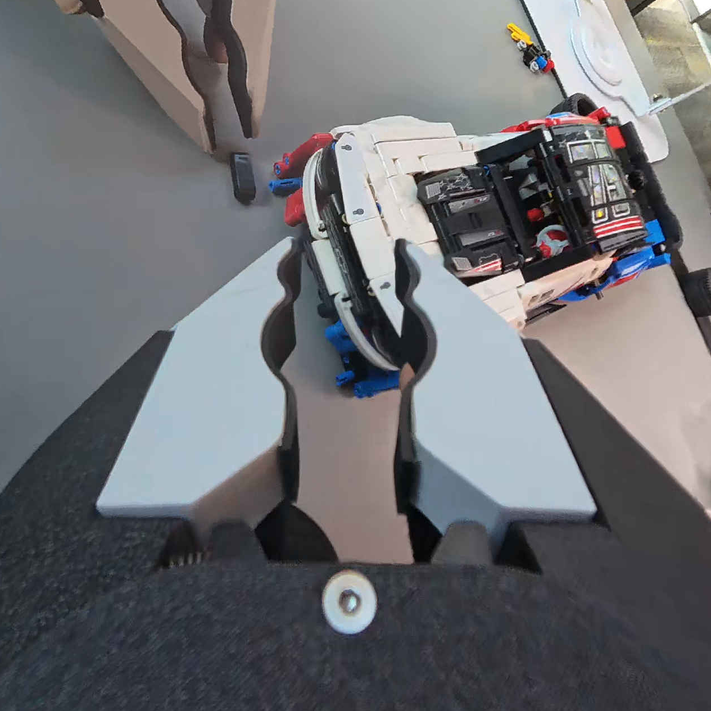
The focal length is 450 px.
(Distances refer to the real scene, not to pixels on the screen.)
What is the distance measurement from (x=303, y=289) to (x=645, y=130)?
0.435 meters

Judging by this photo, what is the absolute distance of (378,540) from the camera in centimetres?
21.6

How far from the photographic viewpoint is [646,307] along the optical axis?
37.6 centimetres

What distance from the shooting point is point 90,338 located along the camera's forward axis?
0.163 m

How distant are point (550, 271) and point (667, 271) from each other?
26.3cm

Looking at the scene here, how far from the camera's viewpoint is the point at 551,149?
0.220 meters

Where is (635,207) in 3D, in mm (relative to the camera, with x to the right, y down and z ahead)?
(162, -88, 254)

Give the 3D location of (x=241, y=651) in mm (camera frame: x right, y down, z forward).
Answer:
(-12, 29, 51)

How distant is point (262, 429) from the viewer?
7.6 cm

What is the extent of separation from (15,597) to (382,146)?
182 mm

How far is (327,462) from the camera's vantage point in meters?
0.207

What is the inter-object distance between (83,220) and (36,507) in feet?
0.447

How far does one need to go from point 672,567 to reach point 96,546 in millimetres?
73

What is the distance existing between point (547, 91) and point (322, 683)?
1.415 feet

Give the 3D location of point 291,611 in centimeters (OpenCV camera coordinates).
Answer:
(-0.7, 2.7, 5.4)

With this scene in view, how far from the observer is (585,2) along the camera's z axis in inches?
15.88

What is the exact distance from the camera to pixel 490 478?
70mm

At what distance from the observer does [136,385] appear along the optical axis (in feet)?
0.272
